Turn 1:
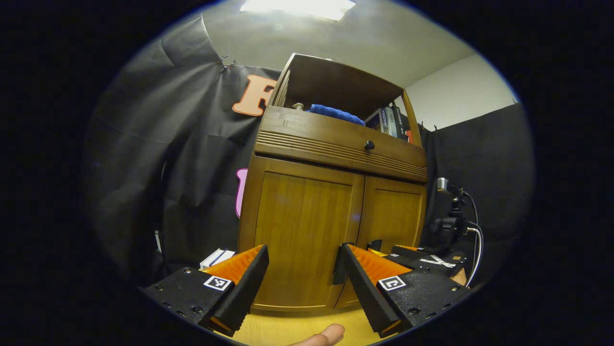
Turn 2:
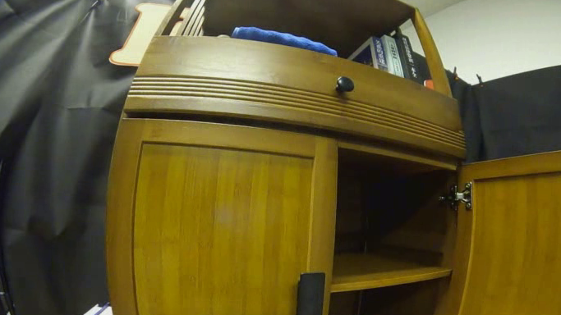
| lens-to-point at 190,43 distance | 12.6 in. |
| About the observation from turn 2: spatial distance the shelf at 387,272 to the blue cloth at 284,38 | 18.6 in. |
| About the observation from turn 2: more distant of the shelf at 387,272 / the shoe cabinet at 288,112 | The shelf. |
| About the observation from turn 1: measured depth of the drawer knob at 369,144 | 14.1 in. |
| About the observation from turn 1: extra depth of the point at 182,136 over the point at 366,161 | 6.6 in. |
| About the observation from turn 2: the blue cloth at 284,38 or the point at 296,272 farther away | The blue cloth at 284,38. |
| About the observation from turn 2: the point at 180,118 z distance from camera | 11.2 in. |
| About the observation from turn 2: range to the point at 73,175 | 21.9 in. |
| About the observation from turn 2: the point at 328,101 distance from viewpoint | 13.3 in. |
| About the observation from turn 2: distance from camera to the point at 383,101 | 14.4 in. |
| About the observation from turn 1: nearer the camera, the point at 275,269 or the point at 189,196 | The point at 275,269. |
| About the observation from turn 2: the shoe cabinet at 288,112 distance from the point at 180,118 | 5.0 in. |
